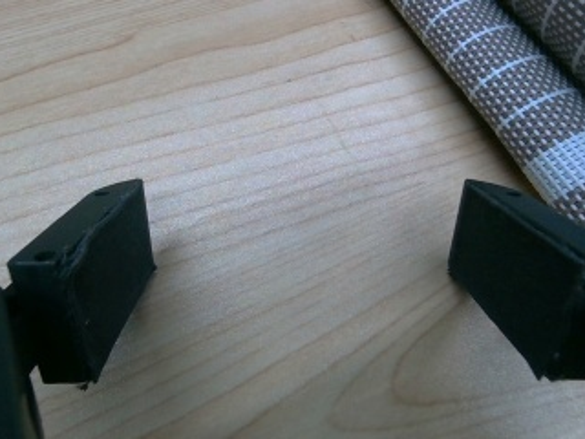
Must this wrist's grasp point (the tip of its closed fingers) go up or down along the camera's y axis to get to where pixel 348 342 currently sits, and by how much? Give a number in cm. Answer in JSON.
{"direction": "down", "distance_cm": 3.4}

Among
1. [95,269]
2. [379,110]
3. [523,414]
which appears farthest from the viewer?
[379,110]

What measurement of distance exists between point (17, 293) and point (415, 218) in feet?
0.297

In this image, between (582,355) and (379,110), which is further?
(379,110)

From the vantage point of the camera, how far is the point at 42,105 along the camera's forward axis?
4.63 inches

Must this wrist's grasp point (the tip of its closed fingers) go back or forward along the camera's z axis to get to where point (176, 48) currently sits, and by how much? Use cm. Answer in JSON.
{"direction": "forward", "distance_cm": 2.1}

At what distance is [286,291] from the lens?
9.8cm

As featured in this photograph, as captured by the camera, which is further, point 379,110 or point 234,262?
point 379,110

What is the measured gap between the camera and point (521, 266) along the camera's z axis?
0.240ft

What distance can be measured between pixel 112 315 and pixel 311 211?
0.056 meters

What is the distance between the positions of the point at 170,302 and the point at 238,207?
0.098 feet

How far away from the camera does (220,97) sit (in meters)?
0.121

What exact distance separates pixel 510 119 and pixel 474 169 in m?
0.016

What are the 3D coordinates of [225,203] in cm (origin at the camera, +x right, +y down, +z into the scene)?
(-1.8, -0.4, 10.7)

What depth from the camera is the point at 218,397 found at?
8.8 centimetres

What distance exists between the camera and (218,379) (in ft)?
0.292

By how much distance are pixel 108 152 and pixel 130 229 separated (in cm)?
4.3

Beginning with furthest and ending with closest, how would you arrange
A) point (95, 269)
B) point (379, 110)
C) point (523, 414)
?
point (379, 110) > point (523, 414) > point (95, 269)

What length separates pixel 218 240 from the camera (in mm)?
103

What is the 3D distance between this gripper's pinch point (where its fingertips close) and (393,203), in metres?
0.027

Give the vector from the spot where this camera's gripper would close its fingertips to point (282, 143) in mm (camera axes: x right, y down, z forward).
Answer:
(-4, -17, 8)

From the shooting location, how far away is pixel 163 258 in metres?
0.100

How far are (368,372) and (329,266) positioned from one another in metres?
0.026

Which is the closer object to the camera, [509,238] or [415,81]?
[509,238]

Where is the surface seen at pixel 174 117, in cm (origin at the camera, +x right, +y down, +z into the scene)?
(-3.5, -3.0, 11.8)

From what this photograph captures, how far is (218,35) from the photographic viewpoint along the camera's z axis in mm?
132

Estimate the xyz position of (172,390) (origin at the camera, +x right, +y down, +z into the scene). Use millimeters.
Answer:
(-27, 38, 88)
